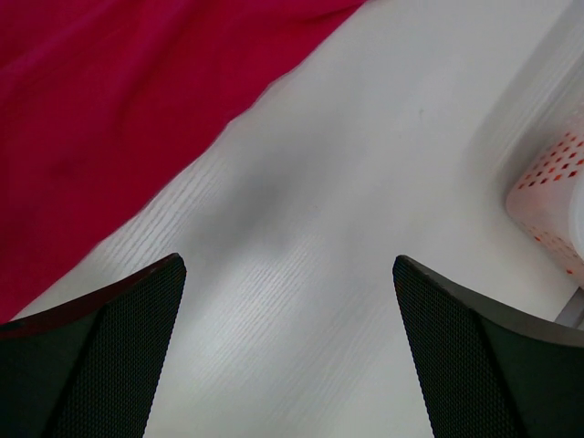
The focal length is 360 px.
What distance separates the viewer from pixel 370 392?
0.308 meters

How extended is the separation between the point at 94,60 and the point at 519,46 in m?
0.345

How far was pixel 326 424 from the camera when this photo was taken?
30.3 cm

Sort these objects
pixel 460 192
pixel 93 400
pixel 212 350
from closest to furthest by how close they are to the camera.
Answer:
pixel 93 400, pixel 212 350, pixel 460 192

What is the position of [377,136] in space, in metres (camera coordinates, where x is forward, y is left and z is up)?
(0.293, -0.069, 0.068)

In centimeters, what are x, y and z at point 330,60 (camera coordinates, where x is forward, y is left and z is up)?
(28.2, -3.0, 12.5)

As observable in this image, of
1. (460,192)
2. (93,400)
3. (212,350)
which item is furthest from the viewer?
(460,192)

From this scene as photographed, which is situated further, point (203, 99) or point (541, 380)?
point (203, 99)

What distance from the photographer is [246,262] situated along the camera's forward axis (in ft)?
0.921

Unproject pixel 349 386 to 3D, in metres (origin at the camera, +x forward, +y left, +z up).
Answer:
(0.304, -0.048, -0.144)

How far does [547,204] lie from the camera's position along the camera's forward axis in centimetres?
25.3

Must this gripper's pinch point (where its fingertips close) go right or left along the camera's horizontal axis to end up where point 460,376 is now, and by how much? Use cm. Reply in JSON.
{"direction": "right", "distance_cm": 4.6}

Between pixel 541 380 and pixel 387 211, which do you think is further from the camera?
pixel 387 211

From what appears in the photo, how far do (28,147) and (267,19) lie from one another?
7.43 inches

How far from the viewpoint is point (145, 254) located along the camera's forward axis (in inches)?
10.49

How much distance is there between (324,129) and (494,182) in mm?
162

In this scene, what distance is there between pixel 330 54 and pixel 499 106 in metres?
0.158

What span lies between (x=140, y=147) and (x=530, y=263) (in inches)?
13.79

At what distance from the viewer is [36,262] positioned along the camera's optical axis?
244 millimetres

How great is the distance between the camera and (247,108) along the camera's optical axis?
0.268 meters

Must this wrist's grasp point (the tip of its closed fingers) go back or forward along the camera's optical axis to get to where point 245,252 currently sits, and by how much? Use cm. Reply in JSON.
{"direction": "forward", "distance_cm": 13.1}

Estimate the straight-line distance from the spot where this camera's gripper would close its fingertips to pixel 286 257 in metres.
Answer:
0.138

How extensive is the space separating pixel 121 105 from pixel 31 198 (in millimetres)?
88

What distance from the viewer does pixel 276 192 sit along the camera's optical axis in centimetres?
28.1

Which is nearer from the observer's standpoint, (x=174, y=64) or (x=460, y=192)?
(x=174, y=64)

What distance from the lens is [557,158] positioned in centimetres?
27.7

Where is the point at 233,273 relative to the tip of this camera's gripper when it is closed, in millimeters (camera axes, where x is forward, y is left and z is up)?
(130, 44, -25)
